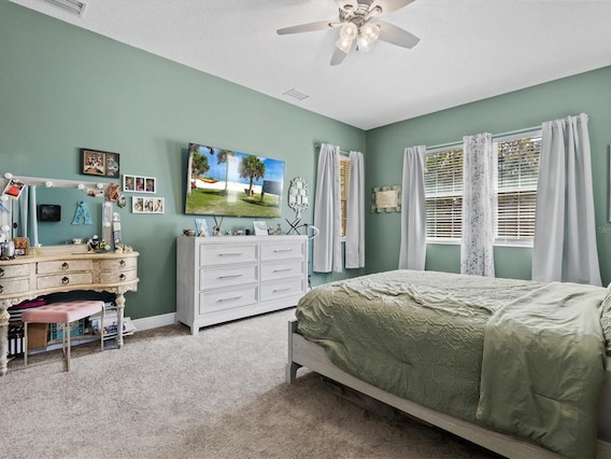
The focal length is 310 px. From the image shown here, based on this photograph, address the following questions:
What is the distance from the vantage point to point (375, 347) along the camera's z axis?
1715mm

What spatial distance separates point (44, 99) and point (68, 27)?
0.71 m

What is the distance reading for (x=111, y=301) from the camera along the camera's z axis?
288 cm

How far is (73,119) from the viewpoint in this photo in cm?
271

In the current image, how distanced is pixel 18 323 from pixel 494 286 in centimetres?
374

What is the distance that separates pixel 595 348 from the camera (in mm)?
1186

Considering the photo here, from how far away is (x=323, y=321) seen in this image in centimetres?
197

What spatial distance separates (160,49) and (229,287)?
2575 millimetres

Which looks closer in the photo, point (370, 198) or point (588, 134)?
point (588, 134)

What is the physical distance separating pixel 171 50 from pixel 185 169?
47.7 inches

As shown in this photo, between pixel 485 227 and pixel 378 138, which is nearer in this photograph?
pixel 485 227

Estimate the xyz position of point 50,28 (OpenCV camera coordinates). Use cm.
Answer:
(-223, -175, 258)

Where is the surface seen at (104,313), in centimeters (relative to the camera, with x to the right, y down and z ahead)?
(-184, 77, 275)

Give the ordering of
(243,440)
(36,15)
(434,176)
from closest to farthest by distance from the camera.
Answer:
(243,440), (36,15), (434,176)

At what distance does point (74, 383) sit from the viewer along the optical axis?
6.77ft

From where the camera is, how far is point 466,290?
7.32 ft

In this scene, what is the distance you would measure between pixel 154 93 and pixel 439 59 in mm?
3029

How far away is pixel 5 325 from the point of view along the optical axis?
2146 mm

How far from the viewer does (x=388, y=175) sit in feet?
17.4

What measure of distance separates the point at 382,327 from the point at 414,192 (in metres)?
3.56

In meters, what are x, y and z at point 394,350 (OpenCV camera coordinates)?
(0.46, 0.63, 1.63)

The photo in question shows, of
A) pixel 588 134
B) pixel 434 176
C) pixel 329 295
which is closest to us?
pixel 329 295

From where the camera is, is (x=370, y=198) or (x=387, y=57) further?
(x=370, y=198)
